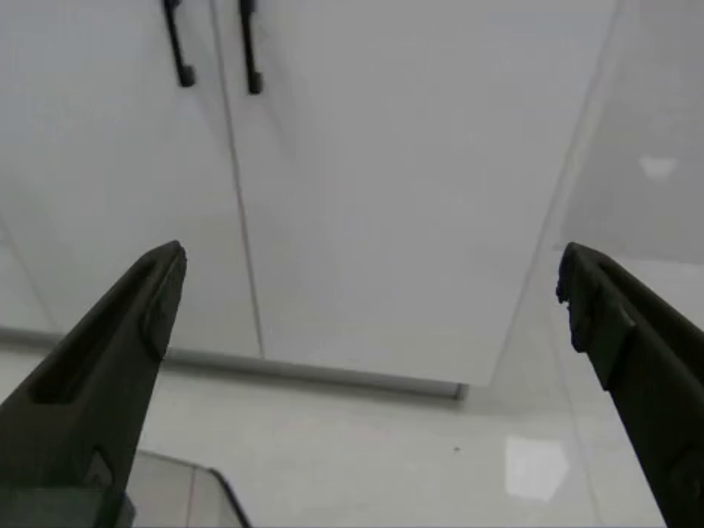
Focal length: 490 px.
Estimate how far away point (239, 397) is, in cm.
89.2
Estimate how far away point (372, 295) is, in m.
0.70
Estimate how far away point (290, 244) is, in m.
0.67
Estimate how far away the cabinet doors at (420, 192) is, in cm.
58.7
